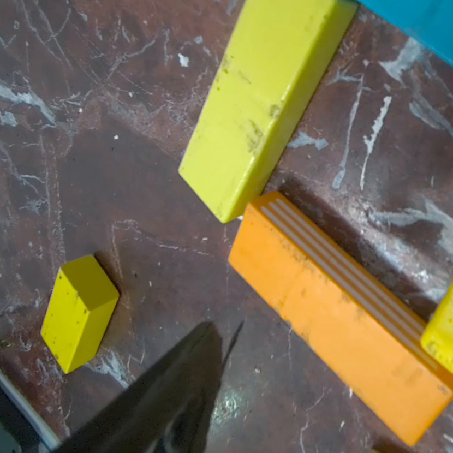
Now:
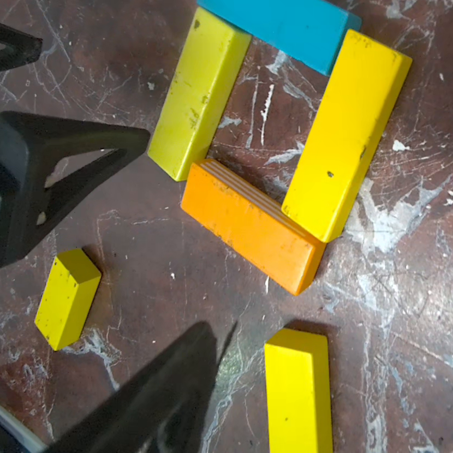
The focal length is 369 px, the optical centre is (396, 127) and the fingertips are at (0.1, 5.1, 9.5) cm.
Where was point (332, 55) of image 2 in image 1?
out of view
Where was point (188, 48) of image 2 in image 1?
[249, 17]
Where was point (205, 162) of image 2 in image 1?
[267, 203]
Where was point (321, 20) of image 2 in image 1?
out of view
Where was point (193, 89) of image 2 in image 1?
[254, 88]
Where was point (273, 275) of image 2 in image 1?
[367, 398]
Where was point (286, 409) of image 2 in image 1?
out of view
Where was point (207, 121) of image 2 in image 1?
[274, 141]
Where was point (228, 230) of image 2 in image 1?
[302, 319]
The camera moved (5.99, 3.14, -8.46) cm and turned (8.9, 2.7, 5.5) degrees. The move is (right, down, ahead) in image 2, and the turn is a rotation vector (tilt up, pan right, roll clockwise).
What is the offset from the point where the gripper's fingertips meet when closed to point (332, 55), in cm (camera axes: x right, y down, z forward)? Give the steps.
Same point in image 1: out of view, so can't triangulate
Estimated depth: about 17.1 cm
Right of the camera: about -3.0 cm
Down from the camera: about -3.1 cm
Offset = (right, down, depth) - fingertips = (-3.0, -3.1, 17.1) - (0.1, 5.1, 9.5) = (-3.1, -8.2, 7.6) cm
Between the fingers? no
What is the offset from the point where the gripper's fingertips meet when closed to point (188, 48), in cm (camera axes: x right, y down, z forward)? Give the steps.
Same point in image 1: (249, 17)
Lens distortion: small
Without the rotation = (249, 17) rotated by (-8.9, -2.7, -5.5) degrees = (226, 91)
Shift in y = 91 - 48 = 43 px
Pixels from centre = 91 - 127 = -36 px
Depth = (focal length * move down - pixels from centre * move ahead) / shift = (369 * 3.14 - (-36) * (-8.46)) / 43 = (1158.66 - 304.56) / 43 = 854.1 / 43 = 19.9 cm
Right of the camera: about -11.2 cm
Down from the camera: about -4.0 cm
Offset = (right, down, depth) - fingertips = (-11.2, -4.0, 19.9) - (0.1, 5.1, 9.5) = (-11.3, -9.1, 10.4) cm
Between the fingers? no
